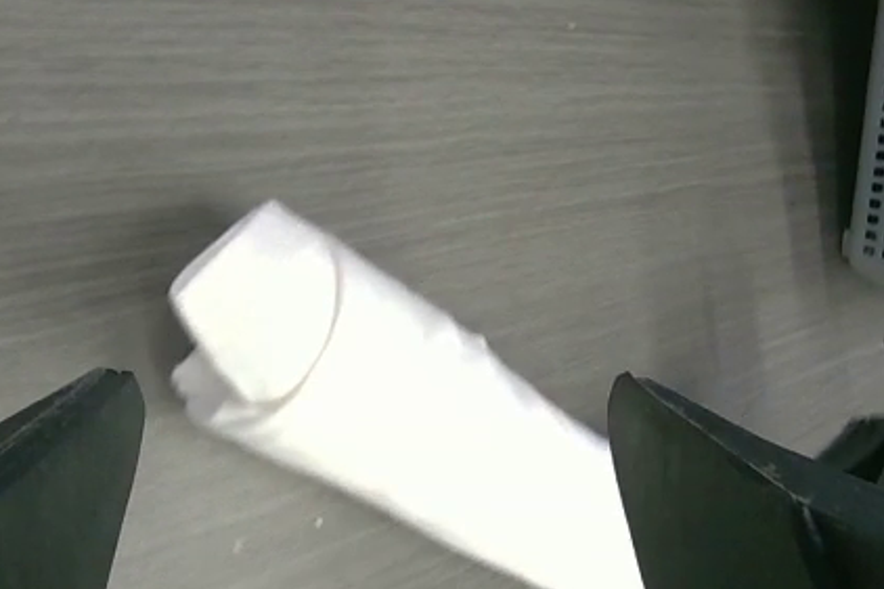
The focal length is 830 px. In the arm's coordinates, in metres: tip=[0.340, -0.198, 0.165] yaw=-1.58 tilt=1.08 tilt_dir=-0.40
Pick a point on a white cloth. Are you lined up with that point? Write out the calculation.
White cloth: at (327, 367)
Going straight down, the gripper lands at: (110, 369)
Gap right in the image ≈ 0.048 m
Gap up in the image ≈ 0.001 m
Image right, in the arm's axes = (cos(yaw), sin(yaw)) = (cos(-1.58), sin(-1.58)) = (-0.009, -1.000)
Image up, in the arm's axes = (-sin(yaw), cos(yaw)) = (1.000, -0.009)
Move = gap right * image right + gap up * image up = 0.048 * (-0.009, -1.000) + 0.001 * (1.000, -0.009) = (0.001, -0.048) m
Target = tip + move = (0.340, -0.198) + (0.001, -0.048) = (0.341, -0.246) m
Distance to move = sqrt(0.001^2 + (-0.048)^2) = 0.048 m
Lined up (within 0.02 m)? 0.048 >= 0.02, so no
